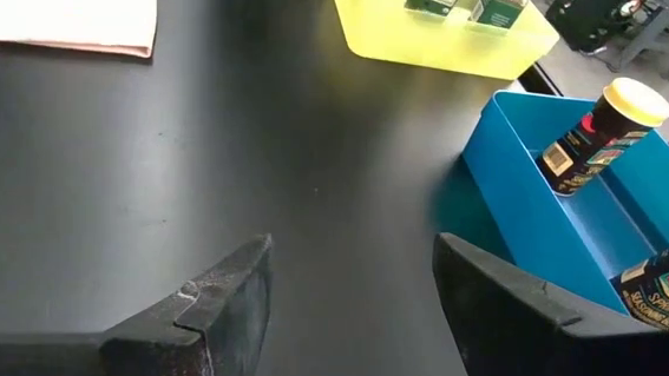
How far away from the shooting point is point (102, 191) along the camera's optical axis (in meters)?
0.25

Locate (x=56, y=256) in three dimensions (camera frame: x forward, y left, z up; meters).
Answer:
(0.219, 0.162, -0.040)

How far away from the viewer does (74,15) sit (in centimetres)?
33.0

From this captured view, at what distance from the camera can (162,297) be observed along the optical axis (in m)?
0.22

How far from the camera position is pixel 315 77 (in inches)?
15.42

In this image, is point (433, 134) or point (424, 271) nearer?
point (424, 271)

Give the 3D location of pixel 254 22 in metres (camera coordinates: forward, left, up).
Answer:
(0.421, 0.088, 0.181)

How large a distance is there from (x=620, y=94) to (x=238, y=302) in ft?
1.19

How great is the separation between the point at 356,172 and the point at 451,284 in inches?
9.24

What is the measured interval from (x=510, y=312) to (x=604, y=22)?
3.49 meters

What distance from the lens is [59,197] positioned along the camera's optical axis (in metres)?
0.24

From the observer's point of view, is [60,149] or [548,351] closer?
[548,351]

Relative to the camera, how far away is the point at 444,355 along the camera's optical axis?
0.25 m

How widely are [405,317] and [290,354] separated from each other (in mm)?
81

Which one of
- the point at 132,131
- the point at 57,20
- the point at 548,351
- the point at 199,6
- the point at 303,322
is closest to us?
the point at 548,351

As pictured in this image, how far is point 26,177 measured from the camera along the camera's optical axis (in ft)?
0.79

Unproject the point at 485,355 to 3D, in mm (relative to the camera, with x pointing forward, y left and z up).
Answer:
(80, -31, -35)

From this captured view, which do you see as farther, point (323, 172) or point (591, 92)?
point (591, 92)

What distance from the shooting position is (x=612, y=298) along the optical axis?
234mm

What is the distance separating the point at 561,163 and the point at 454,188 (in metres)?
0.11

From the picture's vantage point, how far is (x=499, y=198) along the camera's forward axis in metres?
0.33

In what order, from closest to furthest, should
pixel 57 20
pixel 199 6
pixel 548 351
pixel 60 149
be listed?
pixel 548 351 → pixel 60 149 → pixel 57 20 → pixel 199 6

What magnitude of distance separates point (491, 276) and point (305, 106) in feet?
0.99
